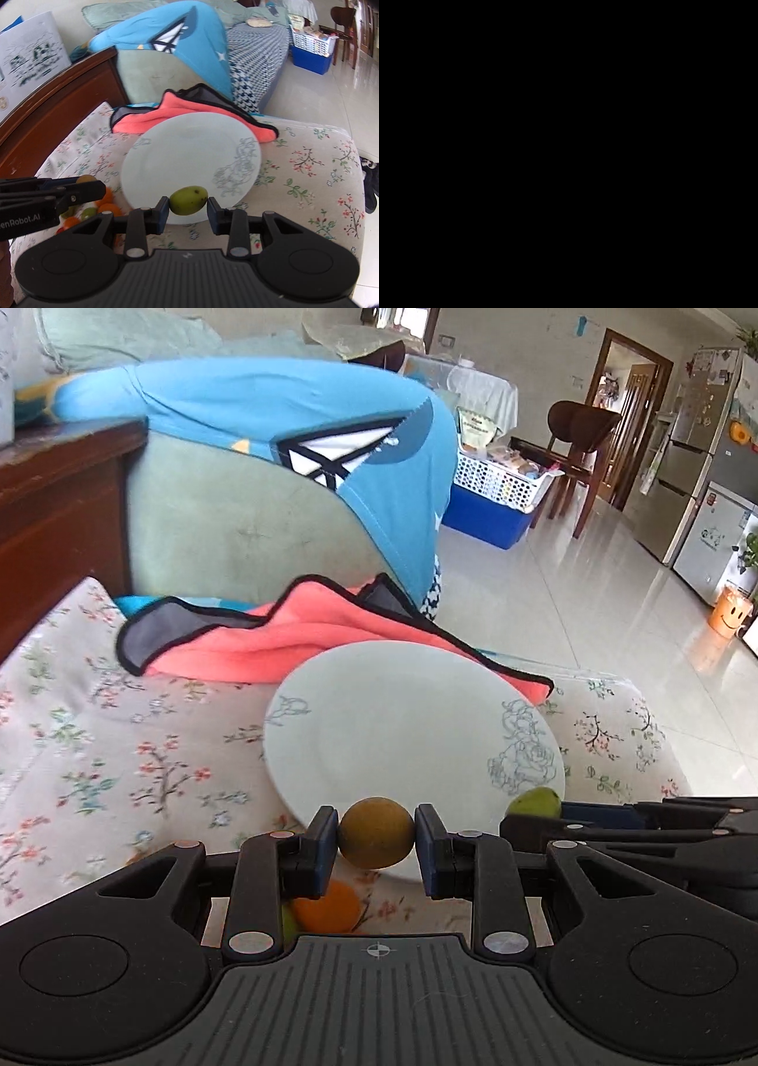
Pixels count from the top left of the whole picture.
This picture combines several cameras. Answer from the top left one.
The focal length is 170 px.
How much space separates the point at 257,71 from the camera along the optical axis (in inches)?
20.69

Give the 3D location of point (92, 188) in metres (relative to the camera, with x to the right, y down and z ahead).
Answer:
(-0.069, 0.021, 0.115)

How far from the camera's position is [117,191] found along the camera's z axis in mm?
251

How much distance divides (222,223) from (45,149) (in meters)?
0.421

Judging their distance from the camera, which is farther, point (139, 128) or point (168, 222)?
point (139, 128)

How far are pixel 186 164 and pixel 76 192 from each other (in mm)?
170

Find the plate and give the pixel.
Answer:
(189,161)

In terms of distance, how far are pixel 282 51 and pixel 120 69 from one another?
3.460ft

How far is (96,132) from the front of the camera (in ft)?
1.271

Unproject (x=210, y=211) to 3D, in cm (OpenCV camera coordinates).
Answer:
(1.6, 3.5, 11.3)

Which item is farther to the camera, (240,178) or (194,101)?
(194,101)

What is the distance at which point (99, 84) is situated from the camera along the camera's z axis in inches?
15.94

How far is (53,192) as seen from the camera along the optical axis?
3.35 inches

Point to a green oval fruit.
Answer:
[189,200]

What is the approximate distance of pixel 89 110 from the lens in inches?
15.78

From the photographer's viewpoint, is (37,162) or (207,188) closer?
(207,188)

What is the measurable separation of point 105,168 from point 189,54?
0.270 m

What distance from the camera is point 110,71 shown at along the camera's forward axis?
419 mm

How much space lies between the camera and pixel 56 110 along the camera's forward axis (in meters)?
0.318
